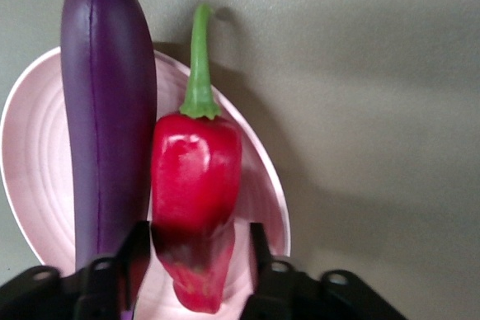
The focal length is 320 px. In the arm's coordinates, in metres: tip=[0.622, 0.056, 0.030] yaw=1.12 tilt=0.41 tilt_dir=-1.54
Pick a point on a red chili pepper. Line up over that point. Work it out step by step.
Red chili pepper: at (197, 169)
Going straight down, the gripper lands at: (198, 251)
Gap right in the image ≈ 0.010 m
Gap up in the image ≈ 0.055 m
Image right, in the arm's axes = (cos(yaw), sin(yaw)) = (cos(1.12), sin(1.12)) = (0.436, 0.900)
Image up, in the arm's axes = (-sin(yaw), cos(yaw)) = (-0.900, 0.436)
Move = gap right * image right + gap up * image up = 0.010 * (0.436, 0.900) + 0.055 * (-0.900, 0.436) = (-0.045, 0.033) m
Target = tip + move = (0.622, 0.056) + (-0.045, 0.033) = (0.577, 0.089) m
Distance to move = sqrt((-0.045)^2 + 0.033^2) = 0.056 m
Lined up before moving (within 0.02 m)? 0.056 >= 0.02, so no
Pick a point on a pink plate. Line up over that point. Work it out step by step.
Pink plate: at (30, 151)
Going straight down, the gripper lands at: (198, 251)
Gap right in the image ≈ -0.133 m
Gap up in the image ≈ 0.034 m
Image right, in the arm's axes = (cos(yaw), sin(yaw)) = (cos(1.12), sin(1.12)) = (0.436, 0.900)
Image up, in the arm's axes = (-sin(yaw), cos(yaw)) = (-0.900, 0.436)
Move = gap right * image right + gap up * image up = -0.133 * (0.436, 0.900) + 0.034 * (-0.900, 0.436) = (-0.089, -0.105) m
Target = tip + move = (0.622, 0.056) + (-0.089, -0.105) = (0.533, -0.049) m
Distance to move = sqrt((-0.089)^2 + (-0.105)^2) = 0.138 m
Lined up before moving (within 0.02 m)? 0.138 >= 0.02, so no
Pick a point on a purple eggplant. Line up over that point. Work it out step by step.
Purple eggplant: at (109, 120)
Going straight down, the gripper lands at: (198, 251)
Gap right in the image ≈ -0.023 m
Gap up in the image ≈ 0.075 m
Image right, in the arm's axes = (cos(yaw), sin(yaw)) = (cos(1.12), sin(1.12)) = (0.436, 0.900)
Image up, in the arm's axes = (-sin(yaw), cos(yaw)) = (-0.900, 0.436)
Move = gap right * image right + gap up * image up = -0.023 * (0.436, 0.900) + 0.075 * (-0.900, 0.436) = (-0.078, 0.012) m
Target = tip + move = (0.622, 0.056) + (-0.078, 0.012) = (0.544, 0.068) m
Distance to move = sqrt((-0.078)^2 + 0.012^2) = 0.079 m
Lined up before moving (within 0.02 m)? 0.079 >= 0.02, so no
